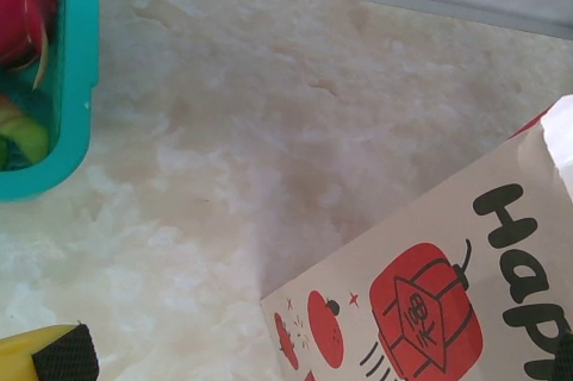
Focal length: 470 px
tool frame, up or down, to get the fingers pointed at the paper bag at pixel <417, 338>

down

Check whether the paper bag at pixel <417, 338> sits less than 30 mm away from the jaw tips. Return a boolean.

false

